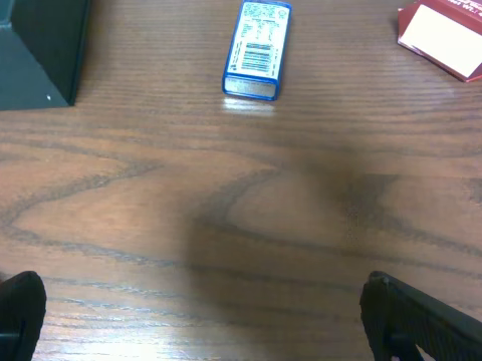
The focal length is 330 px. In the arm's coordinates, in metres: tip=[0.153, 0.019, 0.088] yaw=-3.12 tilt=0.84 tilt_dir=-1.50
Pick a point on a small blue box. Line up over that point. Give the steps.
Small blue box: at (259, 39)
Going straight down, the gripper lands at: (211, 309)
Gap right in the picture ≈ 0.036 m
Gap up in the picture ≈ 0.178 m
Picture right, in the arm's axes = (cos(yaw), sin(yaw)) = (cos(-3.12), sin(-3.12)) = (-1.000, -0.022)
Picture up, in the arm's axes = (-sin(yaw), cos(yaw)) = (0.022, -1.000)
Move = gap right · picture right + gap up · picture up = 0.036 · (-1.000, -0.022) + 0.178 · (0.022, -1.000) = (-0.032, -0.179) m
Target = tip + move = (0.153, 0.019) + (-0.032, -0.179) = (0.121, -0.160) m
Distance to move = √((-0.032)² + (-0.179)²) = 0.182 m
Lined up to begin with (within 0.02 m)? 0.182 ≥ 0.02, so no
